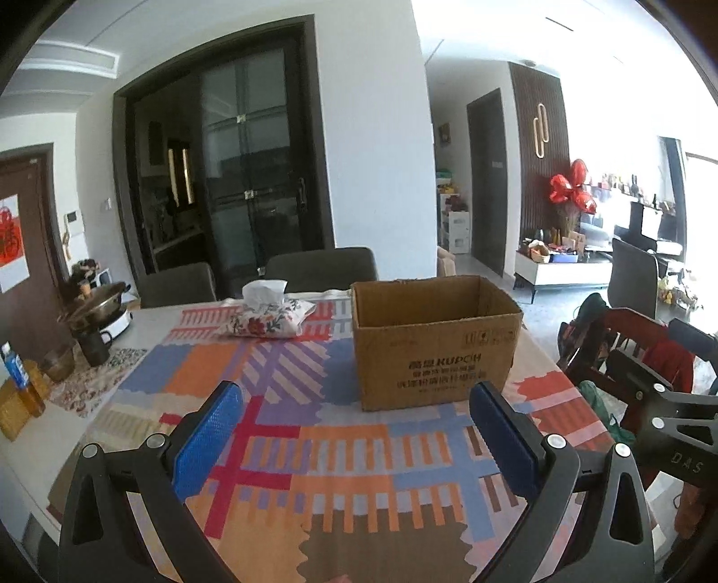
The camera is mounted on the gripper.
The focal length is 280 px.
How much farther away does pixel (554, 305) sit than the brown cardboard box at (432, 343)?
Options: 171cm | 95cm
171cm

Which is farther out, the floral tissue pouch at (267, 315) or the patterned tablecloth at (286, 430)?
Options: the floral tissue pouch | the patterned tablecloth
the floral tissue pouch

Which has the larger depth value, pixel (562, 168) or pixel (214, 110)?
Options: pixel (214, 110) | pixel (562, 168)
pixel (562, 168)

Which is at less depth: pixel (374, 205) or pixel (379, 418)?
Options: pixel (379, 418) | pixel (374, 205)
pixel (379, 418)

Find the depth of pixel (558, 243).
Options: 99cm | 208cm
208cm

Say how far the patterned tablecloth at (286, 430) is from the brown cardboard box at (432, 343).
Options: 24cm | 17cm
24cm

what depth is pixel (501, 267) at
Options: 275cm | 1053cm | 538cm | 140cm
275cm

